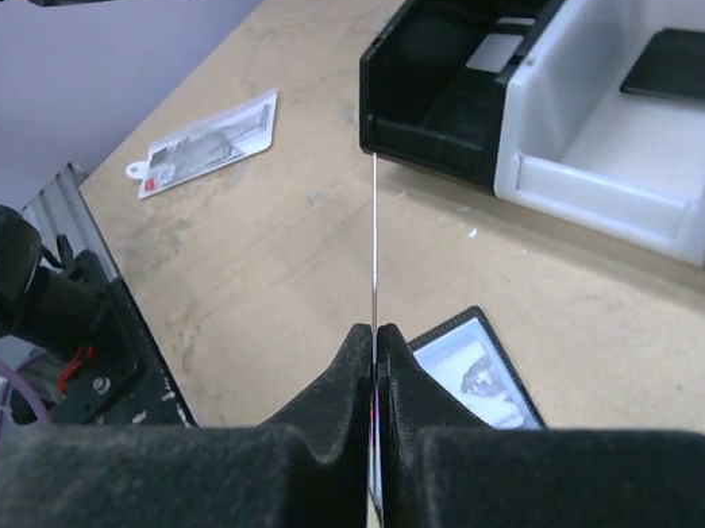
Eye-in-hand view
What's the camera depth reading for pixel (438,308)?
33.3 cm.
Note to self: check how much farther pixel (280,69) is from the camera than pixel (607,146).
24.4 cm.
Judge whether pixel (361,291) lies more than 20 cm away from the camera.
Yes.
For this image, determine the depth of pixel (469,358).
30.1 cm.
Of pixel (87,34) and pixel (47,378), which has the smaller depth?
Pixel (47,378).
